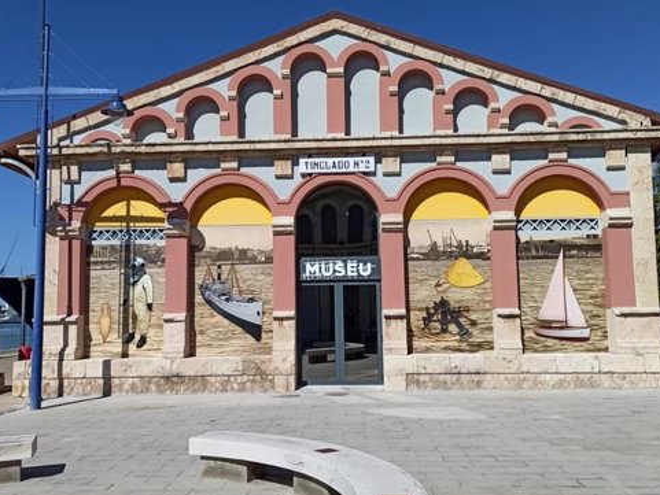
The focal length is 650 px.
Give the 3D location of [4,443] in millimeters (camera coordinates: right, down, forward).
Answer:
(-3276, 1976, 6417)

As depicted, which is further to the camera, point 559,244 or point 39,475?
point 559,244

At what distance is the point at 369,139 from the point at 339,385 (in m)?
5.32

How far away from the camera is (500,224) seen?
45.1ft

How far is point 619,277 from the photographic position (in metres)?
13.6

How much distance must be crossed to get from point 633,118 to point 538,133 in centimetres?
214

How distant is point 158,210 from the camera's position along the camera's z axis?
14151 mm

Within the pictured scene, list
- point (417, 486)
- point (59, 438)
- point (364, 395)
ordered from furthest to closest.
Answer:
1. point (364, 395)
2. point (59, 438)
3. point (417, 486)

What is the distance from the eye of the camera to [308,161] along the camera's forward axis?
13.9 meters

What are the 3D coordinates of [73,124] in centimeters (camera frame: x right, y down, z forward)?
(-573, -276, 1423)

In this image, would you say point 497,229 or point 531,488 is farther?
point 497,229

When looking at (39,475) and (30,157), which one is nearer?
(39,475)

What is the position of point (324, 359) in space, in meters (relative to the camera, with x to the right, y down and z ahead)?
(-0.13, 2.61, 15.04)

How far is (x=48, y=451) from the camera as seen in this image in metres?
8.11

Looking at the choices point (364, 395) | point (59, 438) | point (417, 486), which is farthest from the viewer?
point (364, 395)

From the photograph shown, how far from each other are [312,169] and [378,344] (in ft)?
13.6

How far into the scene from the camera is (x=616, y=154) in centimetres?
1384

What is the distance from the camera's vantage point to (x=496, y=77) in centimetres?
1417

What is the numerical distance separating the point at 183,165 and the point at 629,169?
9.50m

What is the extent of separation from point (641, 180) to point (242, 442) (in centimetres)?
1096

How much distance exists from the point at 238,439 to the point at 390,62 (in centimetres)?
1009

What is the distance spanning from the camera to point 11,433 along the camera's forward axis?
365 inches

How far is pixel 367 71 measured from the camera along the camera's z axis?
14.5m
